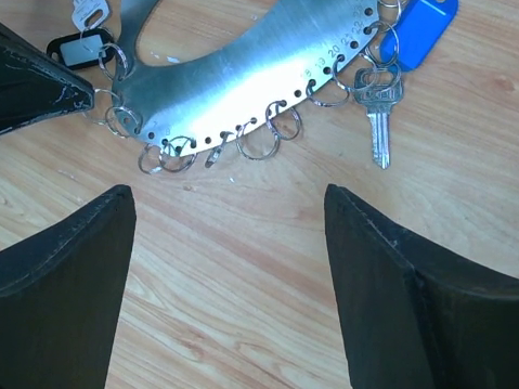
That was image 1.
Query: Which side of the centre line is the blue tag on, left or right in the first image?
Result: Right.
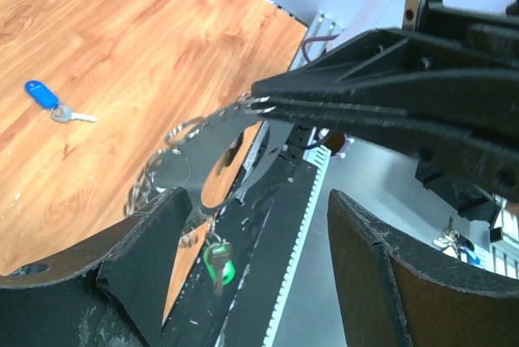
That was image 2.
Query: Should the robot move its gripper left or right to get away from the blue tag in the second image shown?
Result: Right.
